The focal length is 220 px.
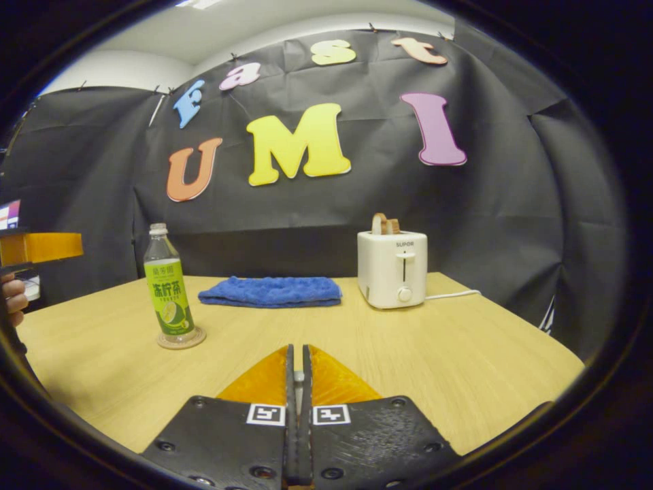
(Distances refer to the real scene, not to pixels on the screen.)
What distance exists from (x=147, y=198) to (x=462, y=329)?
49.87 inches

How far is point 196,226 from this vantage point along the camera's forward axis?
721 millimetres

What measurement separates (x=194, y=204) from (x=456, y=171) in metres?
0.935

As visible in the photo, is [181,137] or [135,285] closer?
[135,285]

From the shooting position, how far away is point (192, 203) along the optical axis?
2.398 feet

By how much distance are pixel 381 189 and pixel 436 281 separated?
34.9 cm

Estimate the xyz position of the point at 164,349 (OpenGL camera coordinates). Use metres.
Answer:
(-0.252, -0.190, -0.237)

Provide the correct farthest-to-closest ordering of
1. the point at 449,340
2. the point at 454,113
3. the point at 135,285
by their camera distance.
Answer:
the point at 135,285 → the point at 454,113 → the point at 449,340

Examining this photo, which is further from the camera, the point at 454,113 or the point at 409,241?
the point at 454,113

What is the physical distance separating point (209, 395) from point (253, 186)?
2.246 ft

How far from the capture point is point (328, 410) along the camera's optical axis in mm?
65

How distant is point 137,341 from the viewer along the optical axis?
0.234 m

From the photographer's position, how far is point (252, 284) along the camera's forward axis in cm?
54.3

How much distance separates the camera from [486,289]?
1.854ft

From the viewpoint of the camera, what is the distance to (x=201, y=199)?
0.724 meters

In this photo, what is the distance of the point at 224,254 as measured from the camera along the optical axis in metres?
0.711

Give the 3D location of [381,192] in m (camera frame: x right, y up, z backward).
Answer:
(0.168, 0.175, -0.623)

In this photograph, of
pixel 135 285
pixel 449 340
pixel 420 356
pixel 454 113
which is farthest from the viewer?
pixel 135 285

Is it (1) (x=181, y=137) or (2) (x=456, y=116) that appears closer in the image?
(2) (x=456, y=116)

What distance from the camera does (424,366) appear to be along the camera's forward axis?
222 mm

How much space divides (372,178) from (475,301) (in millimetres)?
475

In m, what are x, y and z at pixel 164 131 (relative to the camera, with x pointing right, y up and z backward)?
(-0.869, 0.735, -0.803)

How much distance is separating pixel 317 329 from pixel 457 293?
0.357m
